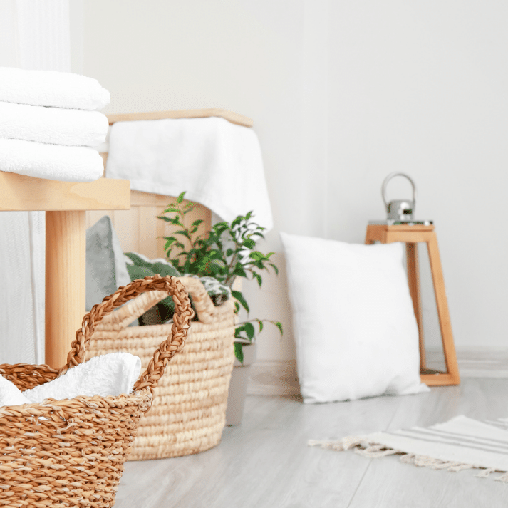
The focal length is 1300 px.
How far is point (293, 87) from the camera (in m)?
3.52
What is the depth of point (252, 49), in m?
3.56
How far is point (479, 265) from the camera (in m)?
3.70
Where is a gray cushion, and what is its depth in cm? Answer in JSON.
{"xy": [103, 262], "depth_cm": 275.8}
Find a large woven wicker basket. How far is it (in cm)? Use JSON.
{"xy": [185, 375], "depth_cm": 266.8}
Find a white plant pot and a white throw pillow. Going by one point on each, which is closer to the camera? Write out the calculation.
White plant pot: pixel (239, 386), depth ≈ 300.3 cm
White throw pillow: pixel (352, 319), depth ≈ 331.0 cm
Comparison: 300.3 < 331.0
Closer: white plant pot
